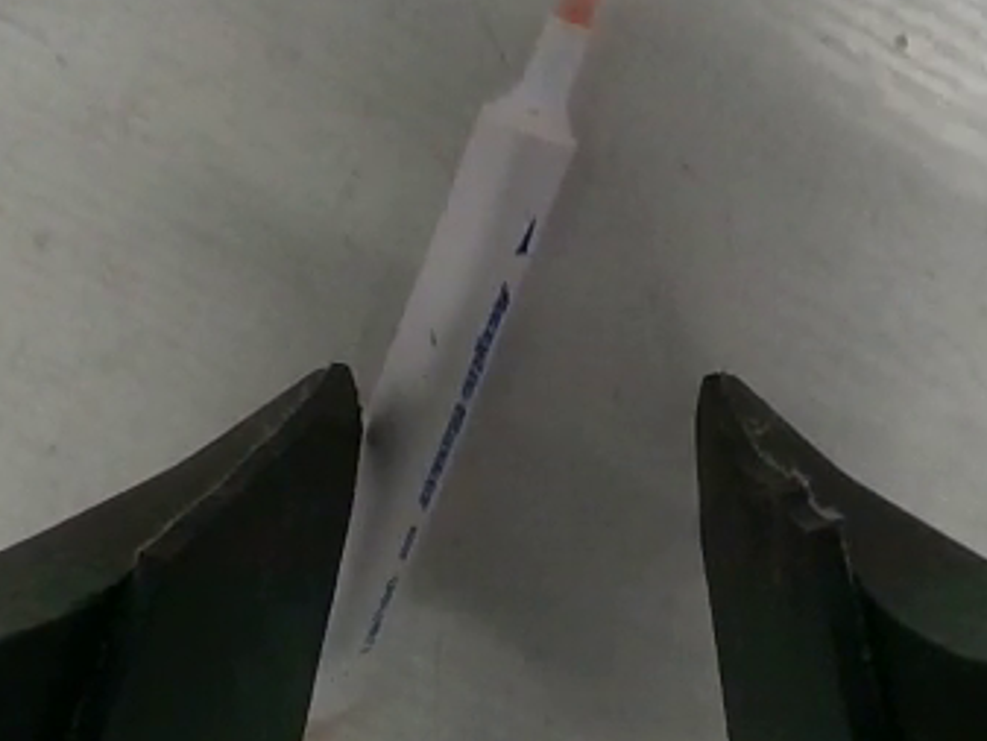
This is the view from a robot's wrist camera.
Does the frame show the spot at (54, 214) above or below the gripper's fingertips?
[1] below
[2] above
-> 2
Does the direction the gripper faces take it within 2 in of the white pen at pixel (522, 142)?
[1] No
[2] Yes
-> 2
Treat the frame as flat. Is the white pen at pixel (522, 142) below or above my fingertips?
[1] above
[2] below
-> 1
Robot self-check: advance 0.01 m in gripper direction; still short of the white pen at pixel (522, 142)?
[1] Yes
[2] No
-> 1
